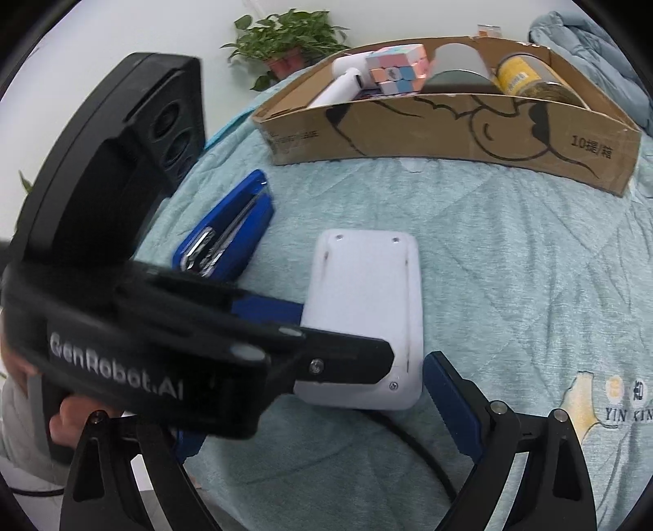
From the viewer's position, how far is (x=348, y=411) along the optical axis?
0.381ft

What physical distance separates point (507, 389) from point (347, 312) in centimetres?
9.2

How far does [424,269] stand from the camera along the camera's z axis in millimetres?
141

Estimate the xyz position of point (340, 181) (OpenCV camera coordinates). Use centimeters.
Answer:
(1.1, -9.3, 21.8)

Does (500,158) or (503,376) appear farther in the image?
(500,158)

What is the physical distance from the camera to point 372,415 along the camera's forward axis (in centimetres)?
11.1

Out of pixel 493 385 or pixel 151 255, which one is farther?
pixel 151 255

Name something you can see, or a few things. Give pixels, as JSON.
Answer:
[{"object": "green potted plant", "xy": [286, 36]}]

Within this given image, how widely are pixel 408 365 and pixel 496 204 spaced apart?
12.7 cm

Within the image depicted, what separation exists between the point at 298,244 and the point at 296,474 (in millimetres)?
161

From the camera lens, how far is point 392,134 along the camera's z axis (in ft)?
0.583

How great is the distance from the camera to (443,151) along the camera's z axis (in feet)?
0.556

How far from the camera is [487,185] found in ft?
0.502

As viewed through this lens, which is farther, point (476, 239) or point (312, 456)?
point (476, 239)

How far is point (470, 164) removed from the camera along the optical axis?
0.170 m

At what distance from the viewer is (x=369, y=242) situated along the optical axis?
0.149 metres

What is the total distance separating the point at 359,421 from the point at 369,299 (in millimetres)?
64

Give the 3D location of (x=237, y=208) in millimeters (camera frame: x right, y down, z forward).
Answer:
(-73, -59, 184)
